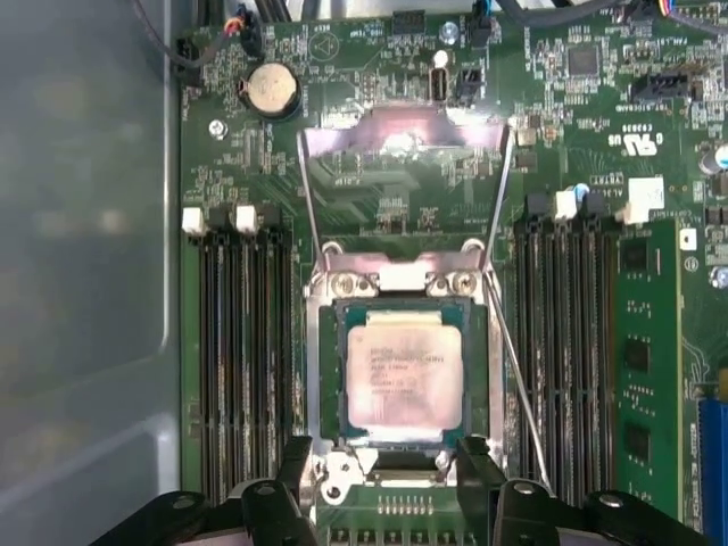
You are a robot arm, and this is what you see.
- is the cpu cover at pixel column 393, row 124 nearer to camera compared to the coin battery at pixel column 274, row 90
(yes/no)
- Yes.
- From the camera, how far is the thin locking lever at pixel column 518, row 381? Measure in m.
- 0.171 m.
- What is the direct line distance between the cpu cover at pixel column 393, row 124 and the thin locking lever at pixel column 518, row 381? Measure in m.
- 0.108 m.
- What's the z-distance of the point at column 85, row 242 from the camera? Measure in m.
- 0.132 m.
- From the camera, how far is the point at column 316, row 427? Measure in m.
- 0.177 m.
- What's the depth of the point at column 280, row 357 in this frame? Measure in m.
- 0.179 m.
